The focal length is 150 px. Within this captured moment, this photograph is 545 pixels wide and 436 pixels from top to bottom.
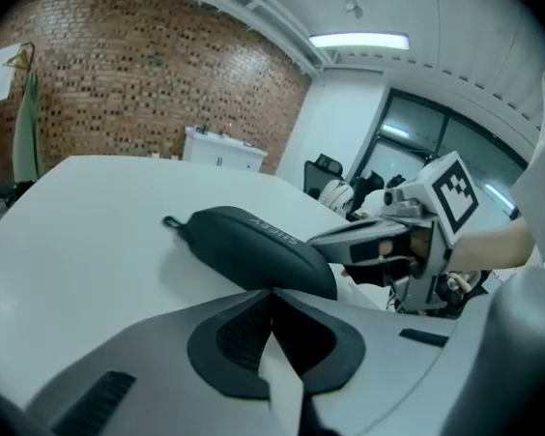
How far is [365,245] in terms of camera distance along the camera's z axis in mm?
124

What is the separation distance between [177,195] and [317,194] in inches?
54.35

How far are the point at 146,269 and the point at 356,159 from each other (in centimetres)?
231.8

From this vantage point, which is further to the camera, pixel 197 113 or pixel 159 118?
pixel 197 113

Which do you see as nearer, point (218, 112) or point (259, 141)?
point (218, 112)

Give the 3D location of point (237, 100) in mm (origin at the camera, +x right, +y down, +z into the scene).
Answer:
(-464, -1592, 1624)

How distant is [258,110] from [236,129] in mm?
455

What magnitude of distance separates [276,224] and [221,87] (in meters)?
2.089

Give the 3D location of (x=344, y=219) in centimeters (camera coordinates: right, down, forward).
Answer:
(25.2, 0.7, 48.7)

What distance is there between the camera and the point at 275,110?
6.769ft

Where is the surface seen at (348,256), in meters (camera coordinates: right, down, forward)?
(0.075, 0.038, 0.134)

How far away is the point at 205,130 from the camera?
157.2 centimetres

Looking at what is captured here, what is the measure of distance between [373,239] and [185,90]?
2.107 m

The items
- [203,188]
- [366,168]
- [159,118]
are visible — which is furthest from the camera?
[366,168]

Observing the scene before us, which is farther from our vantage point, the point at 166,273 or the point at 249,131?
the point at 249,131

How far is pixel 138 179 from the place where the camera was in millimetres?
228

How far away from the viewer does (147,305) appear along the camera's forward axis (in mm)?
87

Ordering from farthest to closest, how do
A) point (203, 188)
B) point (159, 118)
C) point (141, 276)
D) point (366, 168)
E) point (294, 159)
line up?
point (294, 159) > point (366, 168) > point (159, 118) > point (203, 188) > point (141, 276)

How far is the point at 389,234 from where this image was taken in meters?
0.115

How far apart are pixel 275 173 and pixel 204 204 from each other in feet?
9.008

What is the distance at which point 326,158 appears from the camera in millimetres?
1440

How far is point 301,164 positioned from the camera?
241.6 centimetres

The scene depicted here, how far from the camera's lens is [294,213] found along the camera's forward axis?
370 millimetres
